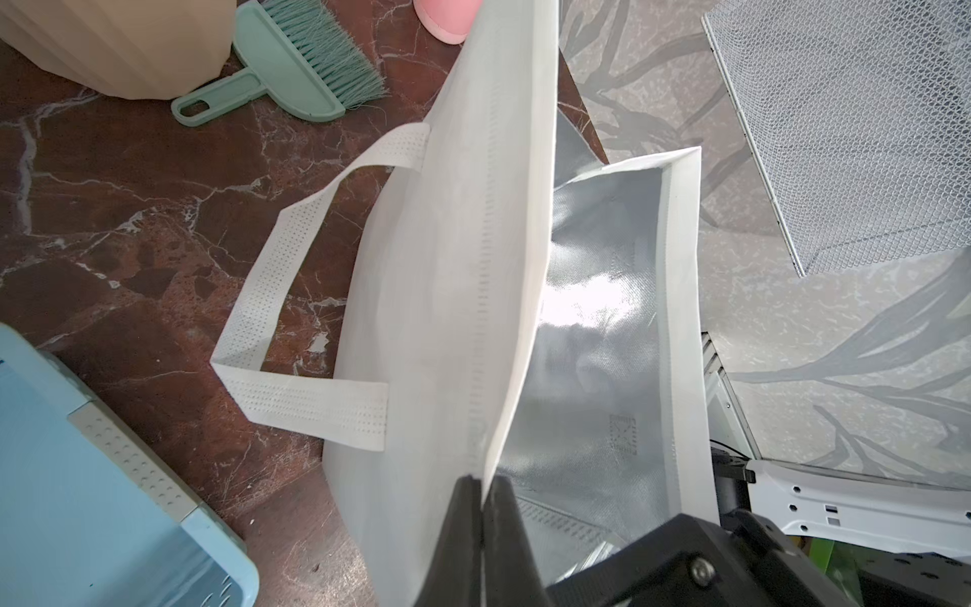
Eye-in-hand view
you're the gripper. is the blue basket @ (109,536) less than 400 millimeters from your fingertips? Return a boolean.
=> True
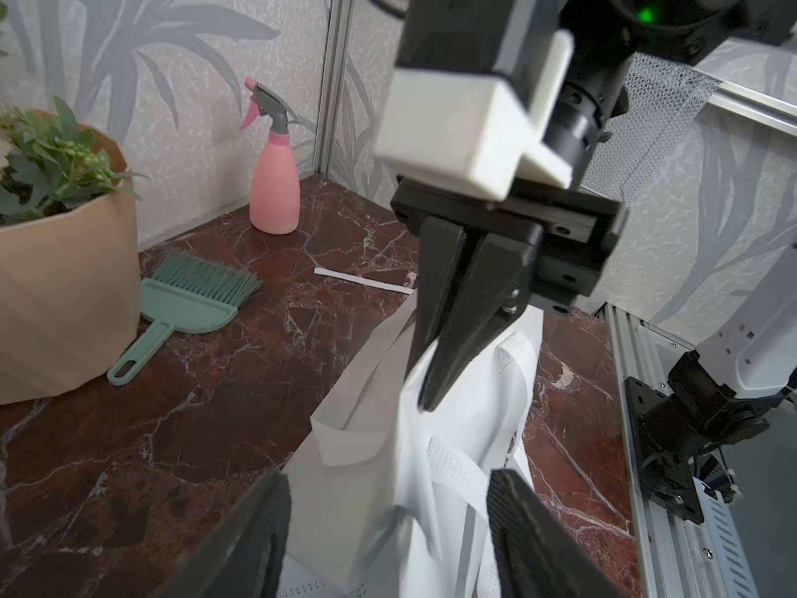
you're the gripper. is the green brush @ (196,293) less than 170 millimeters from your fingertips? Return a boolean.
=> False
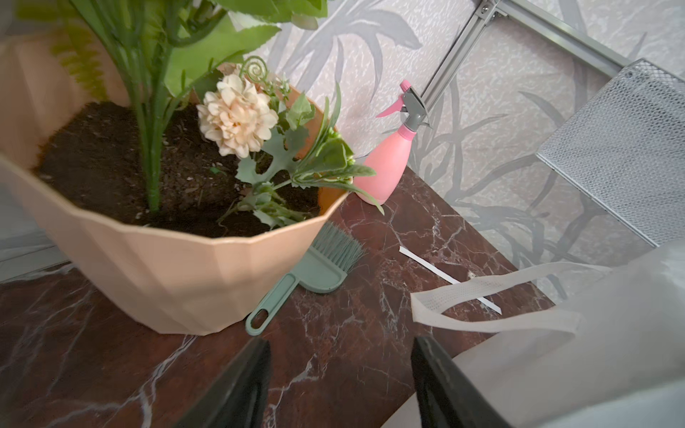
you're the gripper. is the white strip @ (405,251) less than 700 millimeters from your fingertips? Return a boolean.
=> True
